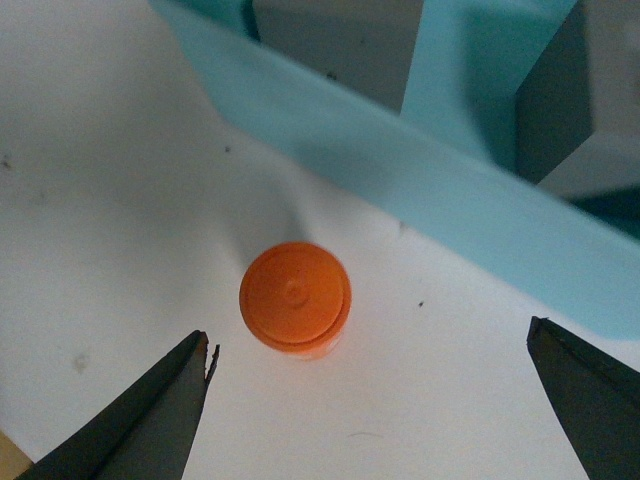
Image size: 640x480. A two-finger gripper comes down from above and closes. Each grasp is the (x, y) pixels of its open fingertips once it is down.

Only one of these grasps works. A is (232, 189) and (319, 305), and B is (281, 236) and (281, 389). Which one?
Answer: B

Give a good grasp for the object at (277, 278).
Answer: [[231, 334], [366, 281]]

